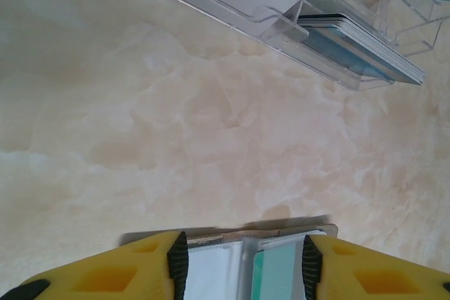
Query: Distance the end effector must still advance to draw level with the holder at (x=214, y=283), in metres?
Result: 0.064 metres from the fingertips.
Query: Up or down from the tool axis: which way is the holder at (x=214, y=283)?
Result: Shift down.
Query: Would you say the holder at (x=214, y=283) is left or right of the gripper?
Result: Left, no doubt.
